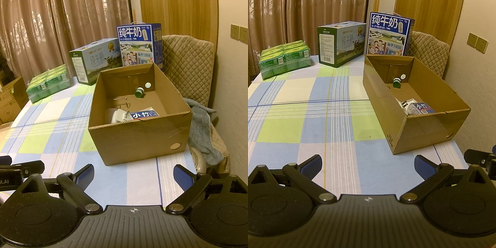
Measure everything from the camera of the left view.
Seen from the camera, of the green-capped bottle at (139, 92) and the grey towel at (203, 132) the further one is the grey towel.
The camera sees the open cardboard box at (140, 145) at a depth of 30.8 centimetres.
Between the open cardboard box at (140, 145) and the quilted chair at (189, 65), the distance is 70.4 centimetres.
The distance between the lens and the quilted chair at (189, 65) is 75.3 centimetres.
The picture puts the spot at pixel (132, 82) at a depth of 55.3 centimetres.
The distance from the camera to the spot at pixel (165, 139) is 30.1 centimetres.
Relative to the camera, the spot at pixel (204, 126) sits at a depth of 72.3 centimetres.
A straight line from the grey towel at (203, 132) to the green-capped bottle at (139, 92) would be 45.8 centimetres long.
